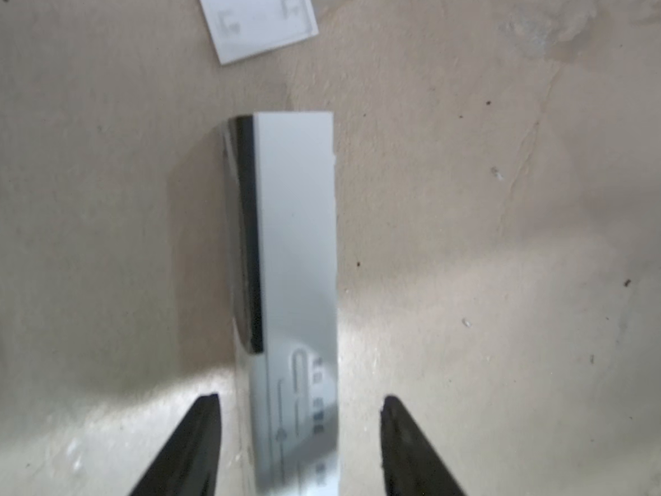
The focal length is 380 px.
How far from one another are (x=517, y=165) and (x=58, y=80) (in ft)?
0.49

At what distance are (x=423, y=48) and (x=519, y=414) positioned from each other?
5.75 inches

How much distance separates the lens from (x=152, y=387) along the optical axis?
0.11 metres

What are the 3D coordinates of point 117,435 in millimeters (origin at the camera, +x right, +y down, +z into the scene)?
(-62, 50, 110)

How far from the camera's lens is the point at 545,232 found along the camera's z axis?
0.518 ft

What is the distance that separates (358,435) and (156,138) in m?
0.12

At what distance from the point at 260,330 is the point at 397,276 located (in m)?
0.06

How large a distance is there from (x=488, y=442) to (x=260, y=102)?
15.7 centimetres

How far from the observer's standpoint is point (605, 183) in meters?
0.17

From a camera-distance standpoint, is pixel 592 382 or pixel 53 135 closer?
pixel 53 135

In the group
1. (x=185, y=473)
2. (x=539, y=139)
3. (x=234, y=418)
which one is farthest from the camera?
(x=539, y=139)

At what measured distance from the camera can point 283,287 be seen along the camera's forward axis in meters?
0.09

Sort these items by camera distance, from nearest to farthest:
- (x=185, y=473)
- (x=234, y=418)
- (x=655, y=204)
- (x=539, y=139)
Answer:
(x=185, y=473) → (x=234, y=418) → (x=539, y=139) → (x=655, y=204)

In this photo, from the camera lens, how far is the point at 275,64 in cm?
10.1

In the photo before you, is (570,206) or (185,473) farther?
(570,206)

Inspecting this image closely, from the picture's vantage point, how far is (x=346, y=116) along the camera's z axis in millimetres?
114

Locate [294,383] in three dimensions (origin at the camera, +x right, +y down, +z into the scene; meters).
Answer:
(-0.009, 0.030, 0.095)

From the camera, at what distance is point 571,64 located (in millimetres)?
144

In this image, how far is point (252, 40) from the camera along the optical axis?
0.10 m

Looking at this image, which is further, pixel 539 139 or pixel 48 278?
pixel 539 139

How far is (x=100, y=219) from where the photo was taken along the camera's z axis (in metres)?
0.09

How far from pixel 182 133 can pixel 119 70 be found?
0.02 m

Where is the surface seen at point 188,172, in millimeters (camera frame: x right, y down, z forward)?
(-40, -20, 99)
